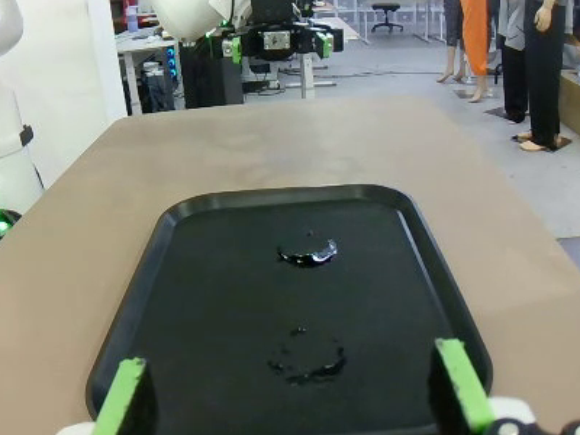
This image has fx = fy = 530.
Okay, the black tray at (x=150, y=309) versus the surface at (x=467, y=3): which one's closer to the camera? the black tray at (x=150, y=309)
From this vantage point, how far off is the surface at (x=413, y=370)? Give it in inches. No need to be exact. 13 in
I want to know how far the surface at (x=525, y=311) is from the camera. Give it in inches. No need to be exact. 14 in
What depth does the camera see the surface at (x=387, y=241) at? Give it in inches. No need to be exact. 18 in
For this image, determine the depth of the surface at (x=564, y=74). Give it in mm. 3280 mm
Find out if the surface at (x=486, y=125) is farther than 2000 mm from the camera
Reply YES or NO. YES
